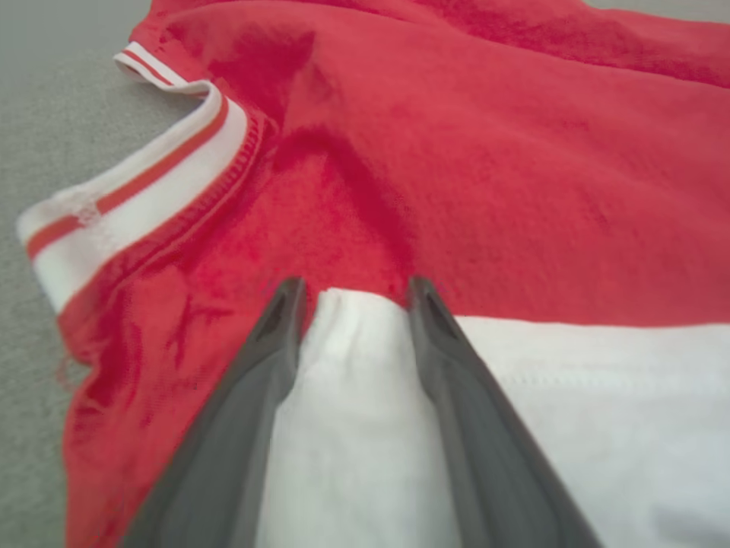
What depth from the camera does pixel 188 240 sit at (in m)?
0.103

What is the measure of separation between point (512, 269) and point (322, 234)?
54 mm

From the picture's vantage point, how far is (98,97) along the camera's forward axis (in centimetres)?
15.0

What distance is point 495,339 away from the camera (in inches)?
3.72

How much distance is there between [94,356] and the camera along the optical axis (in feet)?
0.277

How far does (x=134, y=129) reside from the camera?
0.138m

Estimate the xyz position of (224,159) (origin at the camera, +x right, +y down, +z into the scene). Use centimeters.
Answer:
(-4.3, -3.5, 11.4)

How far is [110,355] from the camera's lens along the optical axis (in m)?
0.085

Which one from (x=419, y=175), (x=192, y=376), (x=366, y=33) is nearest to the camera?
(x=192, y=376)

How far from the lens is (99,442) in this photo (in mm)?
78

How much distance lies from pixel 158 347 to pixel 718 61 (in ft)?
0.749

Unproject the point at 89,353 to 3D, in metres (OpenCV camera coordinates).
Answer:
(-0.063, 0.018, 0.085)

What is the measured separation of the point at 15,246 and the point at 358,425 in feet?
0.366

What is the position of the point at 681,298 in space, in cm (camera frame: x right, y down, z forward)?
(8.6, 0.7, 9.9)

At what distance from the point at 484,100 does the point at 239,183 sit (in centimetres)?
8.3

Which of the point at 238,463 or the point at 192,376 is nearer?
the point at 238,463

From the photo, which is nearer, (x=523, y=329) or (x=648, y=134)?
(x=523, y=329)

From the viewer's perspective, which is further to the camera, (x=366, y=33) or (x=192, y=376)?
(x=366, y=33)

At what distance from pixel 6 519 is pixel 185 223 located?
0.074 m

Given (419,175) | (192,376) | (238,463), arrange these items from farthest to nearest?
(419,175) → (192,376) → (238,463)

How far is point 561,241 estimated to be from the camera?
102 mm

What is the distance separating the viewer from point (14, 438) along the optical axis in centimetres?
8.0

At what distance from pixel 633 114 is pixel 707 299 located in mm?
67
